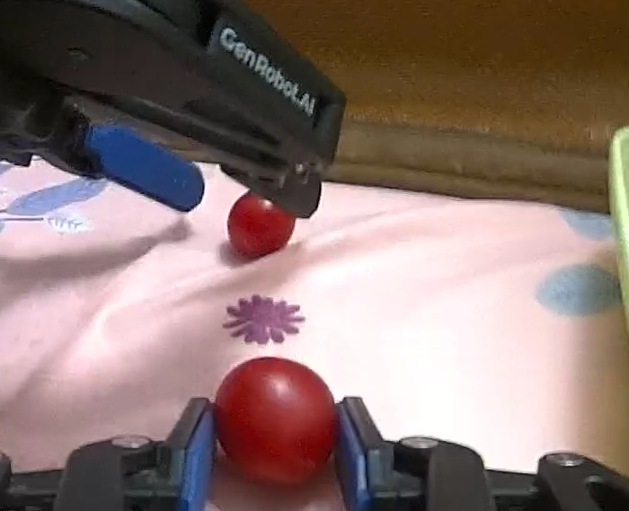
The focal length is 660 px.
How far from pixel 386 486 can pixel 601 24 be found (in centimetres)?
29.0

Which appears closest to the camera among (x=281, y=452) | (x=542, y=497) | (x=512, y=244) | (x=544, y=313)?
(x=542, y=497)

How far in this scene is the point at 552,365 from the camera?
0.635 feet

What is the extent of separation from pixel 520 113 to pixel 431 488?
0.276 meters

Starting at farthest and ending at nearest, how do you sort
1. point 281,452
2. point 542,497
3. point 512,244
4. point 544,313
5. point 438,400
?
point 512,244
point 544,313
point 438,400
point 281,452
point 542,497

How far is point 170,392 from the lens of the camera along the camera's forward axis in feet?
0.597

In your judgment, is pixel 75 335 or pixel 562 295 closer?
pixel 75 335

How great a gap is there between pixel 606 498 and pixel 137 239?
0.205 metres

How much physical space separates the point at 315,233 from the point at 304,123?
11.5 centimetres

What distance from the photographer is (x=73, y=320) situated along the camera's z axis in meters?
0.208

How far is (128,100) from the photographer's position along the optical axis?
0.136 meters

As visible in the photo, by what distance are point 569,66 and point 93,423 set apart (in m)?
0.283

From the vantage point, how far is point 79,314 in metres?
0.210

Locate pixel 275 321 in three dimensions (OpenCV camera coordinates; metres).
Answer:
(-0.012, 0.021, 0.210)

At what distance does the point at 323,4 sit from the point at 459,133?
101mm

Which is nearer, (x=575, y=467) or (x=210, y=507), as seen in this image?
(x=575, y=467)

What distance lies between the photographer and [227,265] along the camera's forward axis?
0.236 metres

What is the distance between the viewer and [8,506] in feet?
0.266

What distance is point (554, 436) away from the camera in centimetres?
16.9

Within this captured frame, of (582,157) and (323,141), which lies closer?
(323,141)

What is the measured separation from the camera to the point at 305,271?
235mm

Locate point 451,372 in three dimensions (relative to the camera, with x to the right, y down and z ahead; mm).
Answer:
(40, 34, 192)

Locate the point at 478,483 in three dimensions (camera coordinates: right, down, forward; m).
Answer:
(0.023, 0.031, 0.086)
